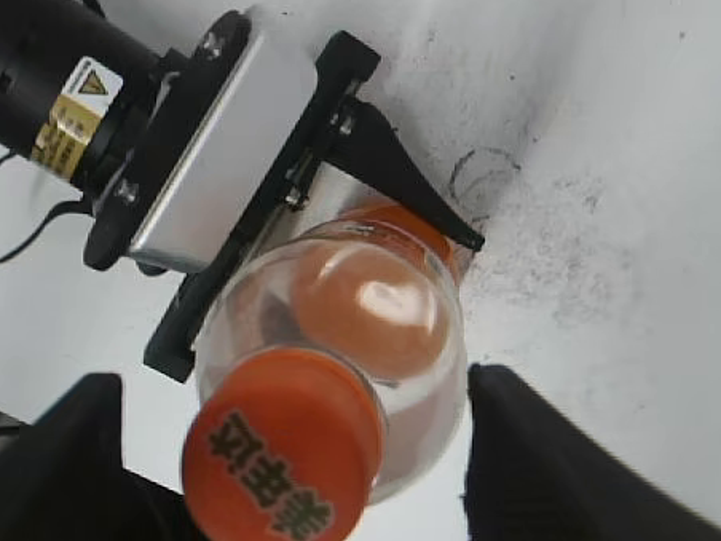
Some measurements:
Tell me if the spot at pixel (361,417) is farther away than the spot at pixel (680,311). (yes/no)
no
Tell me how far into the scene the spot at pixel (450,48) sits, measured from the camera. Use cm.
33.0 centimeters
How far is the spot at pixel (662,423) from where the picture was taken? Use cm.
34.2 centimeters
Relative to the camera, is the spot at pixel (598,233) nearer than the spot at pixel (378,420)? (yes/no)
no
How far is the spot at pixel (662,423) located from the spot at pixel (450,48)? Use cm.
18.1 centimeters
